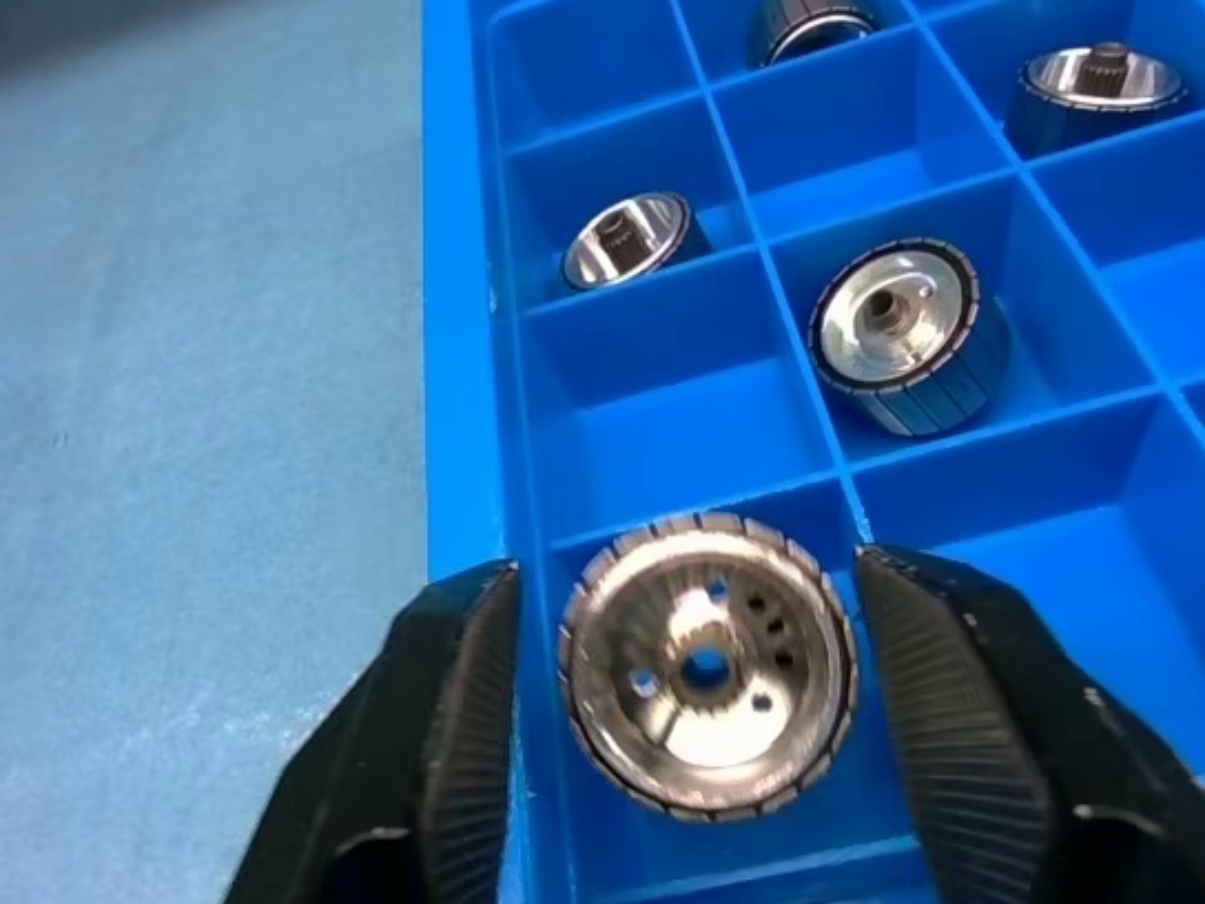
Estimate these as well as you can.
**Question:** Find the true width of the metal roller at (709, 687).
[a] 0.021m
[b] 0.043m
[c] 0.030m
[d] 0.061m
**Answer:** [b]

